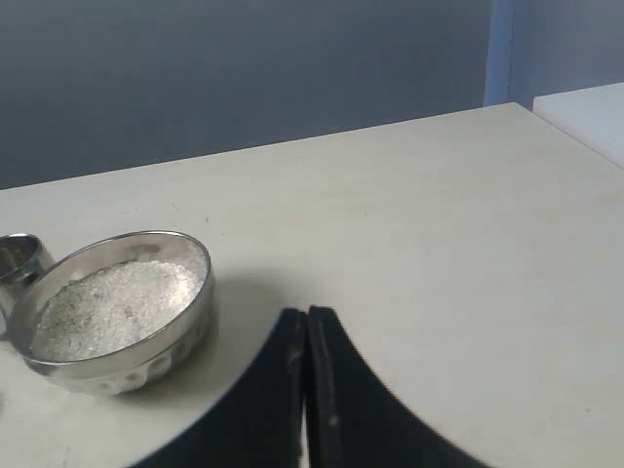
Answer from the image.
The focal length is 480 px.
depth of the spot at (535, 365) = 12.7 in
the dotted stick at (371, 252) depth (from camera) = dotted stick not found
distance from camera to the bowl at (112, 307) = 14.6 in
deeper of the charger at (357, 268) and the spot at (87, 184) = not in this picture
